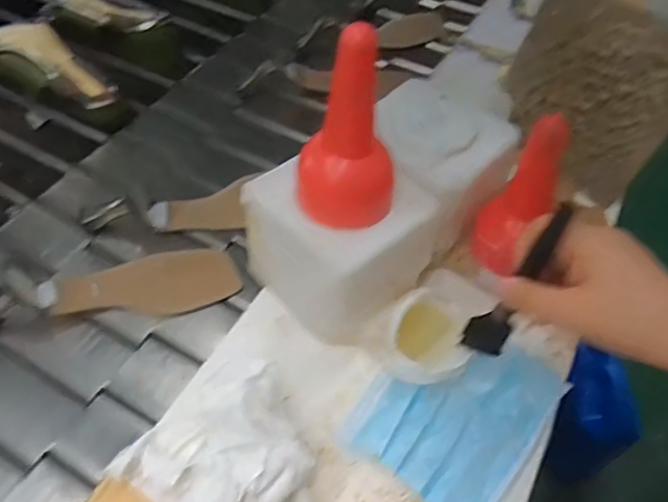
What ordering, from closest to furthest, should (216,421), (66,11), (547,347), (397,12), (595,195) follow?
(216,421)
(547,347)
(595,195)
(66,11)
(397,12)

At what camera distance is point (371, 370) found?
0.46 m

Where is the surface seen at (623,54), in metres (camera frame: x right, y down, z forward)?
(0.265, -0.180, 0.529)

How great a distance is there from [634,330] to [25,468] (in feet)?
1.51

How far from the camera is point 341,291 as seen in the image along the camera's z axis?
0.43 m

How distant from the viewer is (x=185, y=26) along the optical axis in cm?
84.9

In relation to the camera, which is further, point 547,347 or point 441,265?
point 441,265

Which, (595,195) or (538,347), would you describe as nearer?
(538,347)

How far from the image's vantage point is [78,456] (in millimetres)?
471

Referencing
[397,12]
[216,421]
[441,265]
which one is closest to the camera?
[216,421]

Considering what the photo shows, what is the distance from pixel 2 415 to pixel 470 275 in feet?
1.38

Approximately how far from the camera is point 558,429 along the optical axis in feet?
3.32

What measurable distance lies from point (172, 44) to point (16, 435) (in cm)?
57.2

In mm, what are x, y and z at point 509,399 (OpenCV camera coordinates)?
(135, 114, 444)

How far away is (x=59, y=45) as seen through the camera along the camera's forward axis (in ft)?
2.36

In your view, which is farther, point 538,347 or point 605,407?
point 605,407

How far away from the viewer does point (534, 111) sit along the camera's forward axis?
1.966ft

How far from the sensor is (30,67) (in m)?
0.70

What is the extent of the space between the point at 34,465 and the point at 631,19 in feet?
2.08

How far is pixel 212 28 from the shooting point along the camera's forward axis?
0.85 metres

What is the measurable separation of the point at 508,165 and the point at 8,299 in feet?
1.44

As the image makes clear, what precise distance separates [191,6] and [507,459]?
77.3 centimetres

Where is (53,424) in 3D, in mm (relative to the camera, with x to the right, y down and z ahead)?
(-236, 146, 486)
